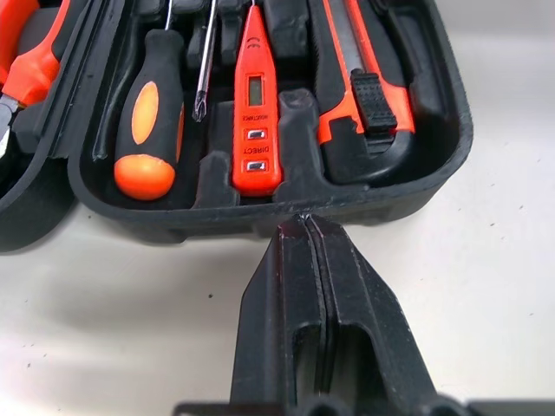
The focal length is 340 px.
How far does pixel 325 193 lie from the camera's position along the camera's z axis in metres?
0.12

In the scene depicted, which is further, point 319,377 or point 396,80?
point 396,80

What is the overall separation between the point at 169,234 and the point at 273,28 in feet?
0.35

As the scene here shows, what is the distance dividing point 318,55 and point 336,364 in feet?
0.42

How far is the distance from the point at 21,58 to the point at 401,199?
0.17m

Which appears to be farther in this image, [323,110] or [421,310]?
[323,110]

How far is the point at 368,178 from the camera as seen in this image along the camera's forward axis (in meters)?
0.12

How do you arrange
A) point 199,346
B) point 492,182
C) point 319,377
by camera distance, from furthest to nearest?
point 492,182
point 199,346
point 319,377

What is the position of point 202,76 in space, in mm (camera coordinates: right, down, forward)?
(-32, -58, 150)

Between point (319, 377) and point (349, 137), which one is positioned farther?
point (349, 137)

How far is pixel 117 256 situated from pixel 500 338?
134 mm

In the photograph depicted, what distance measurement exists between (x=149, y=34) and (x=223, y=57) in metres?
0.04

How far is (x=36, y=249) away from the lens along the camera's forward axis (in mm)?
132

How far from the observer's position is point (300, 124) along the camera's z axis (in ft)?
0.44

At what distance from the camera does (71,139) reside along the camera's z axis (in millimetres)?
129

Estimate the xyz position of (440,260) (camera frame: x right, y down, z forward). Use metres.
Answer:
(0.057, 0.018, 0.119)

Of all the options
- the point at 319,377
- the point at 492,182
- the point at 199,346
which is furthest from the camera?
the point at 492,182

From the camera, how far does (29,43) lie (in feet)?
0.53

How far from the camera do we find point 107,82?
0.477 feet

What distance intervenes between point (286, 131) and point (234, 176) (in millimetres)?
28

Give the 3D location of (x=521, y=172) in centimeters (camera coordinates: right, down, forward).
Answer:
(9.7, -1.4, 13.4)

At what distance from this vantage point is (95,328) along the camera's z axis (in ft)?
0.38

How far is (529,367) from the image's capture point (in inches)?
4.02
